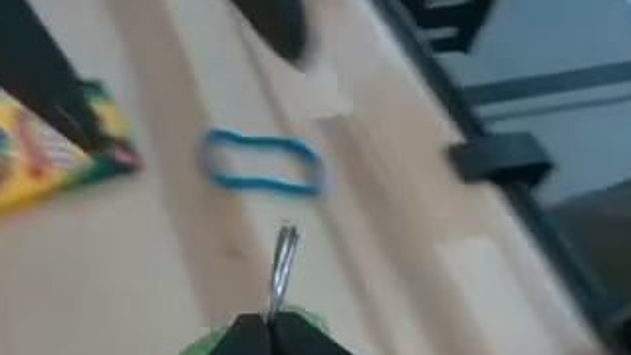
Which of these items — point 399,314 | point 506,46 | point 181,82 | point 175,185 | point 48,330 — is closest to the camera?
point 48,330

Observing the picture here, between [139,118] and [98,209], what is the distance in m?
0.070

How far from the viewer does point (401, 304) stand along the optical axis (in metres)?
0.321

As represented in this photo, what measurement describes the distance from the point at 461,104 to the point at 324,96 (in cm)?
8.6

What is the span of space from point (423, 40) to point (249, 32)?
11.8 centimetres

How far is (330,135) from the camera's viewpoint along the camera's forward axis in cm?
38.7

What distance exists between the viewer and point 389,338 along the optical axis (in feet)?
1.012

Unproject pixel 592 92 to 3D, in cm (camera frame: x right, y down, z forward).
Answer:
(71.7, -22.0, 184.6)

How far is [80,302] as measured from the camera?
28.9 cm

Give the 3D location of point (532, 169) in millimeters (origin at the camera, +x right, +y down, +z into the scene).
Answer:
(121, -4, 391)

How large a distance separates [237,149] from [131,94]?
7.6 cm

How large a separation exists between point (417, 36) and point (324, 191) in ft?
0.518

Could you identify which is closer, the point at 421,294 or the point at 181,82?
the point at 421,294

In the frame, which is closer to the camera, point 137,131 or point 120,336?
point 120,336

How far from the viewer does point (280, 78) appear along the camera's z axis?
0.413m

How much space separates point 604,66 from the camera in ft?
6.315

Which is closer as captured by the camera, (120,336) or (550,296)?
(120,336)

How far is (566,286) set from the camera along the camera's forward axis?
346 millimetres

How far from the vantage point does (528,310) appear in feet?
1.094

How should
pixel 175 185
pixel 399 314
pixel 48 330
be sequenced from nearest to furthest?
pixel 48 330
pixel 399 314
pixel 175 185

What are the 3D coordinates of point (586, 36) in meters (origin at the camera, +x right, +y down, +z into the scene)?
(0.757, -0.396, 2.003)

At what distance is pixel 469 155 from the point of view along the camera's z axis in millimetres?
388

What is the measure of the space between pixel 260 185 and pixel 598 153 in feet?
4.982
